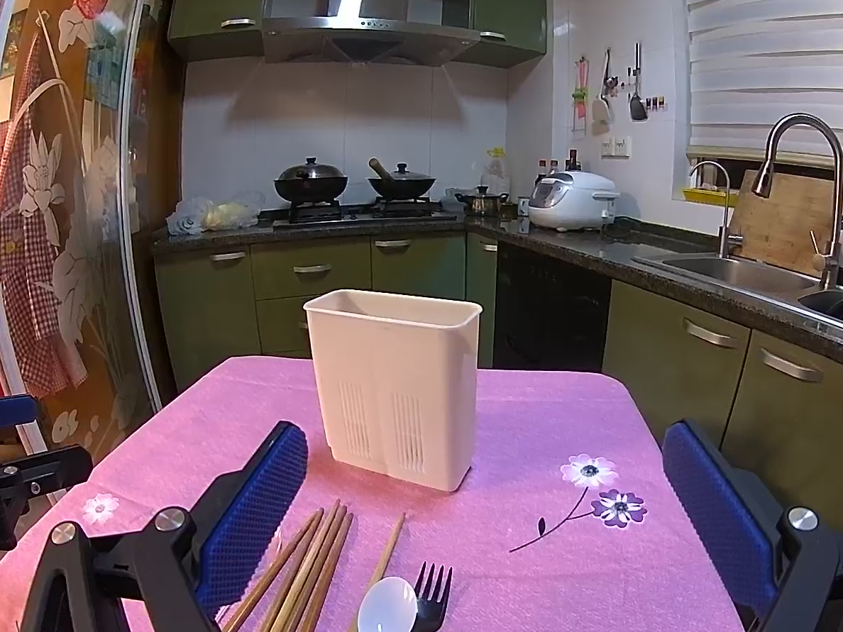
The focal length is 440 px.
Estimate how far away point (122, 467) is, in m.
0.319
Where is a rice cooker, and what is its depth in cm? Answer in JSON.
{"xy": [568, 198], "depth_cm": 145.9}
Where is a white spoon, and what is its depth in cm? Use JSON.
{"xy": [386, 614], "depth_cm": 22.2}
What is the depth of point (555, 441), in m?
0.441
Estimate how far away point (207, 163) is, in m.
1.723
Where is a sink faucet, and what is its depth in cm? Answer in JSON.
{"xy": [761, 189], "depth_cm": 85.8}
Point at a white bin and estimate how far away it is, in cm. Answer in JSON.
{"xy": [394, 362], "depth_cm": 33.0}
